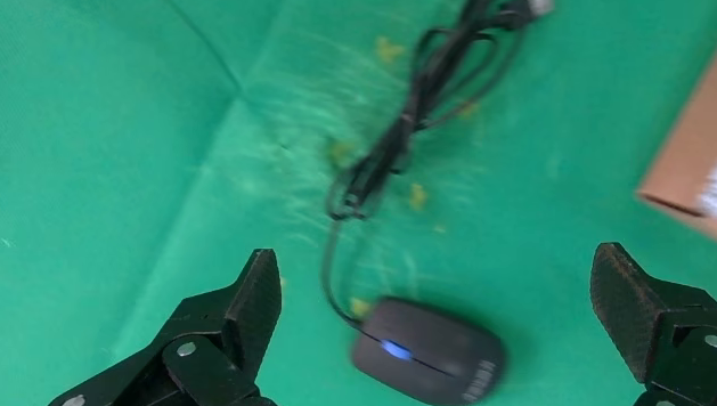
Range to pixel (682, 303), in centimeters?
Pixel (682, 303) has a depth from the camera of 10.7 centimeters.
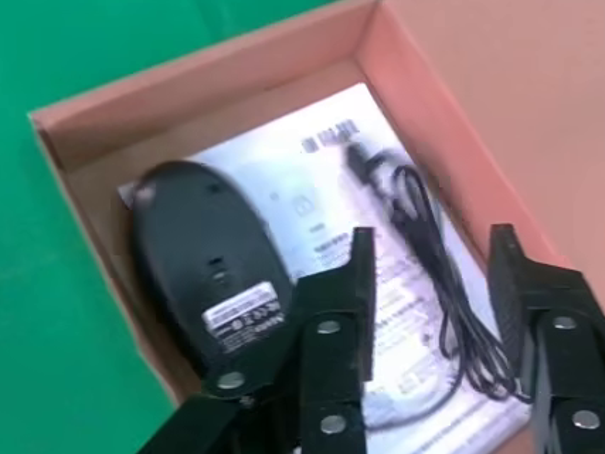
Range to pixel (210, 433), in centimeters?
Pixel (210, 433) has a depth from the camera of 8.4 centimeters.
